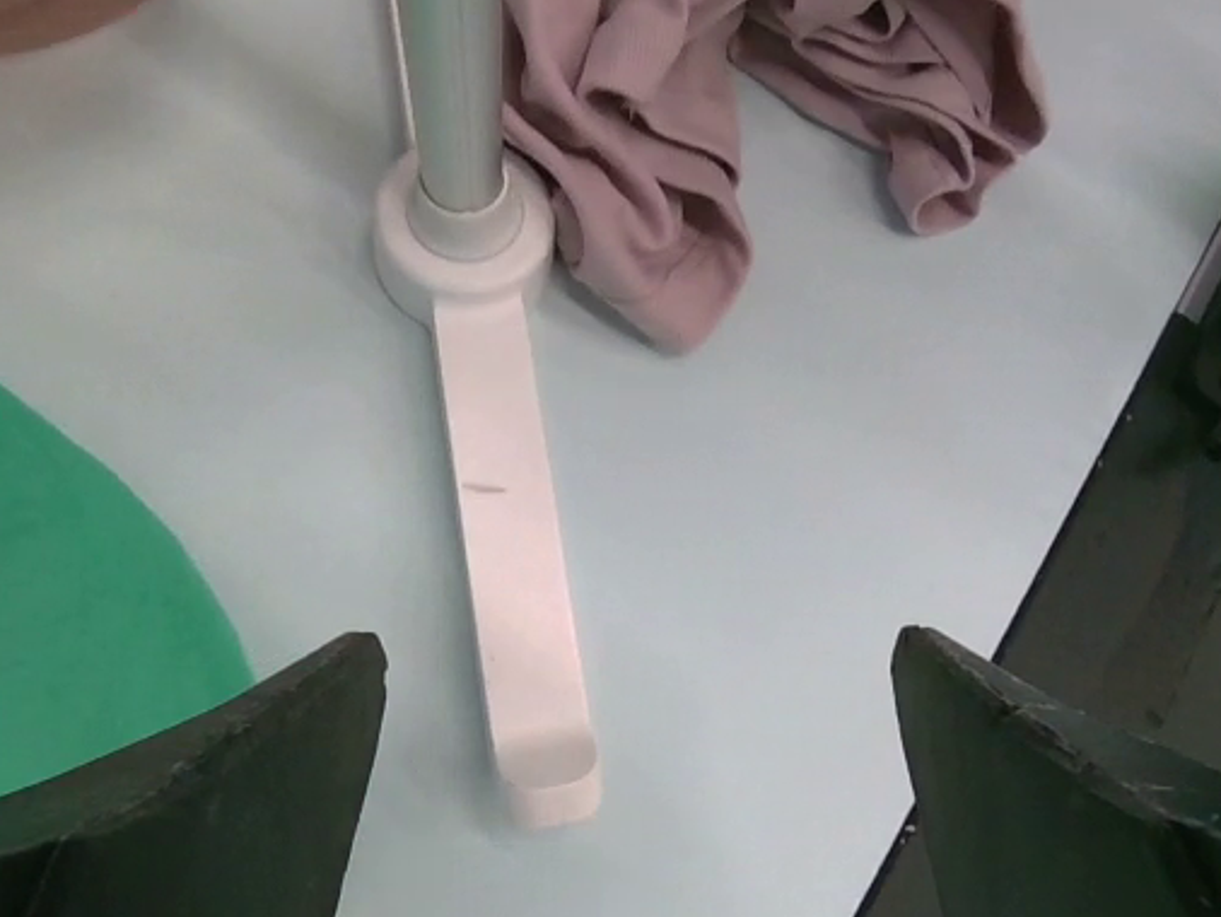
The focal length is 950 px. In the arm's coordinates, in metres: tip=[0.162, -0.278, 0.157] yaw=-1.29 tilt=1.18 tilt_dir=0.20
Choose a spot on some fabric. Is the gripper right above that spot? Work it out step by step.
Fabric: at (47, 631)
Spot straight below the gripper: (558, 729)
Error right in the picture ≈ -0.136 m
Error up in the picture ≈ 0.023 m
Picture right, in the arm's axes = (cos(yaw), sin(yaw)) = (cos(-1.29), sin(-1.29)) = (0.277, -0.961)
Picture up, in the arm's axes = (-sin(yaw), cos(yaw)) = (0.961, 0.277)
Move = error right · picture right + error up · picture up = -0.136 · (0.277, -0.961) + 0.023 · (0.961, 0.277) = (-0.016, 0.137) m
Target = tip + move = (0.162, -0.278) + (-0.016, 0.137) = (0.146, -0.141) m
Distance to move = √((-0.016)² + 0.137²) = 0.138 m
Lined up (within 0.02 m)? 0.138 ≥ 0.02, so no
